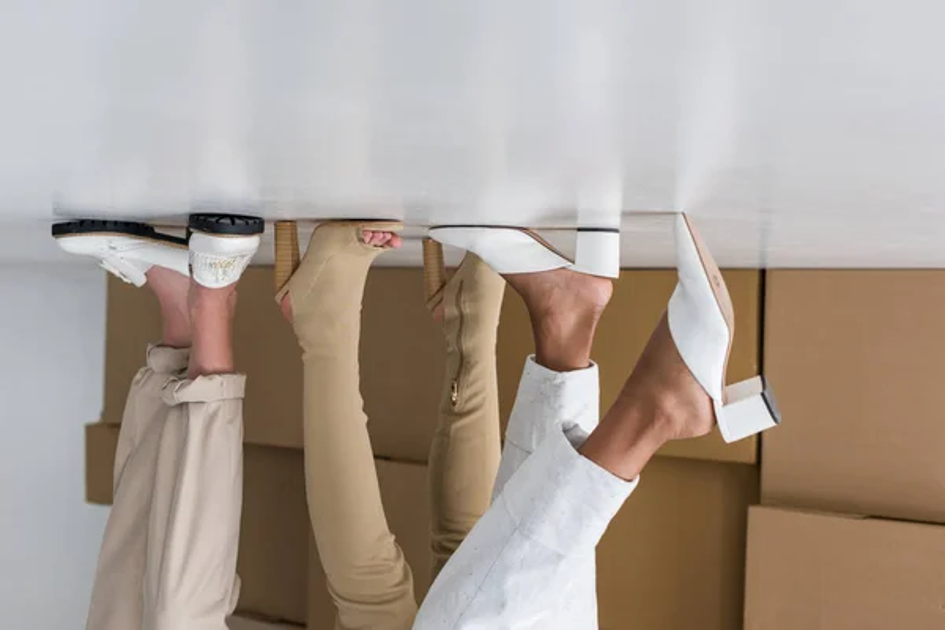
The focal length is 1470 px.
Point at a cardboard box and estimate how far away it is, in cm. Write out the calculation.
Location: (630, 342)
Endpoints: (501, 336), (759, 355)
Span in pixels = √((759 - 501)² + (355 - 336)²) = 259 px
Real span ≈ 39.0 cm
Distance = focal length · real span / span in pixels = 1470 · 39.0 / 259 = 221.4 cm
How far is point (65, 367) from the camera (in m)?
2.788
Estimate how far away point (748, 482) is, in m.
2.166
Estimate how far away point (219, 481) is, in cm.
182.0
